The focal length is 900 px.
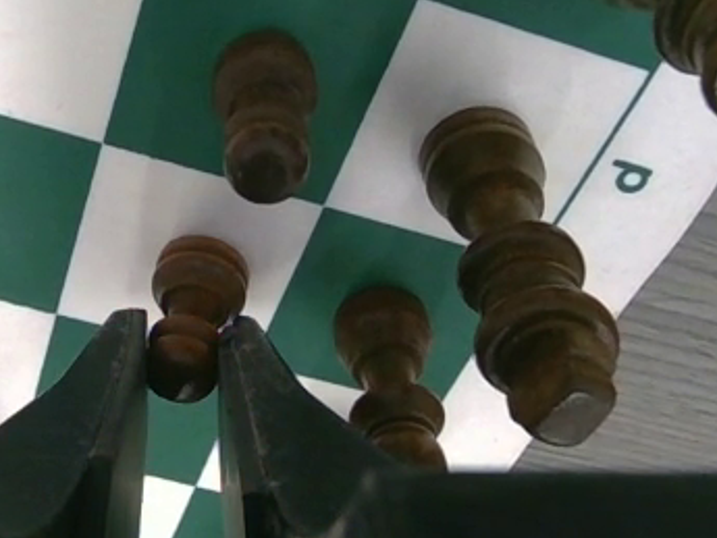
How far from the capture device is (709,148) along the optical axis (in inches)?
5.82

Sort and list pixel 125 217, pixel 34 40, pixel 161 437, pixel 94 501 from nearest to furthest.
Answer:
pixel 94 501
pixel 34 40
pixel 125 217
pixel 161 437

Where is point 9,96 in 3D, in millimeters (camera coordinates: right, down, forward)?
(-53, -26, 128)

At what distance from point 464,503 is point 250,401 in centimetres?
6.9

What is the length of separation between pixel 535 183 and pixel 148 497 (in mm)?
108

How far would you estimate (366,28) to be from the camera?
12.9 cm

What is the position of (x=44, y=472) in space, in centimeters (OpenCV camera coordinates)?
(-2.8, 1.8, 7.8)

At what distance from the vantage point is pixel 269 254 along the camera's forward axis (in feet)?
0.498

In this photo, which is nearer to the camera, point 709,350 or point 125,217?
point 125,217

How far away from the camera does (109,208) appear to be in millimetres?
143

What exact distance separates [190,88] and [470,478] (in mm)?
106

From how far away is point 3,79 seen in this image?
0.127 meters

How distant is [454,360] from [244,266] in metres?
0.045

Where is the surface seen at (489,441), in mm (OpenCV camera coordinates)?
(24, 34, 186)

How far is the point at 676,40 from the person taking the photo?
10.0 cm

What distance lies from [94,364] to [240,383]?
0.064 ft

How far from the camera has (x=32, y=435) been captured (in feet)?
0.287

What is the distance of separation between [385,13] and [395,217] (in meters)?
0.035

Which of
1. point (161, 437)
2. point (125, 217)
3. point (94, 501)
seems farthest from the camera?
point (161, 437)

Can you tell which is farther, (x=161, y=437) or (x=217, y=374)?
(x=161, y=437)

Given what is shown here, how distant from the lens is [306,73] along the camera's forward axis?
4.93 inches

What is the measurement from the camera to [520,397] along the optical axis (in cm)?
10.6

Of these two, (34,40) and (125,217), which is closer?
(34,40)
